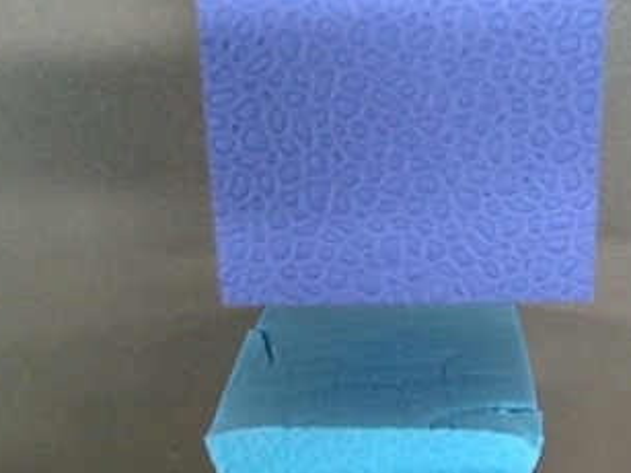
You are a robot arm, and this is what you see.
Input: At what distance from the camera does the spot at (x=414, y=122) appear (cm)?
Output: The camera is 11.6 cm from the spot at (x=414, y=122).
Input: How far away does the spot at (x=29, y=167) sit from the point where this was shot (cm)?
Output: I'd estimate 19.4 cm.
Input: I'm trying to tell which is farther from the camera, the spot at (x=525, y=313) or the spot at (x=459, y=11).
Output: It would be the spot at (x=525, y=313).
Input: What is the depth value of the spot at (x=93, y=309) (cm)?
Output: The spot at (x=93, y=309) sits about 20.1 cm away.
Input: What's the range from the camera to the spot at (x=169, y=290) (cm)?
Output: The depth is 19.7 cm.
